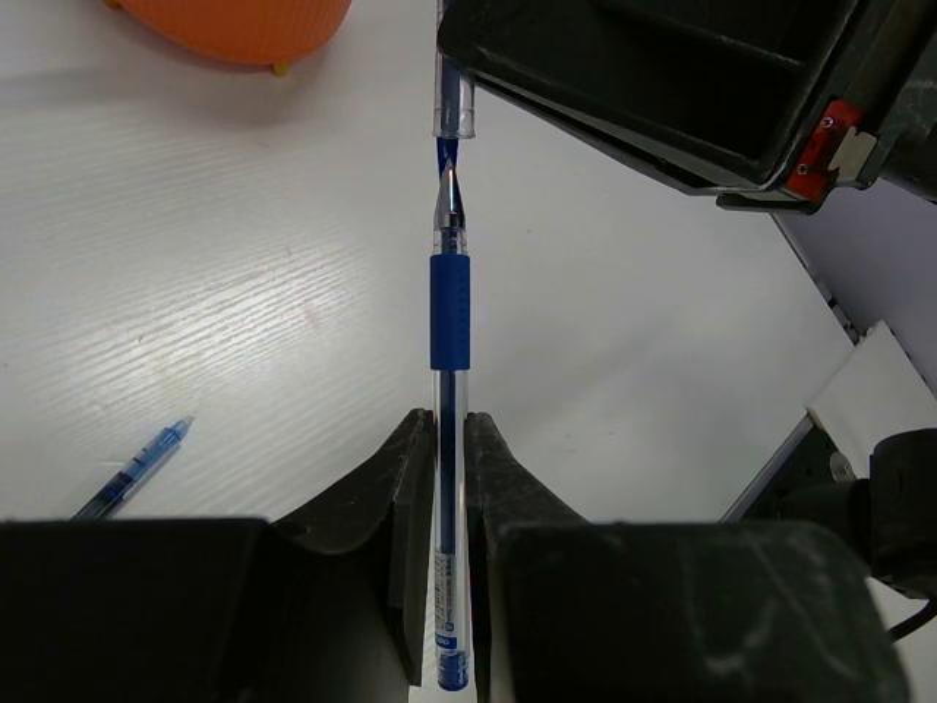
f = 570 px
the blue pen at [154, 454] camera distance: 10 in
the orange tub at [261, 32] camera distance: 12 in
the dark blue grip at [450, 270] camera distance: 5 in
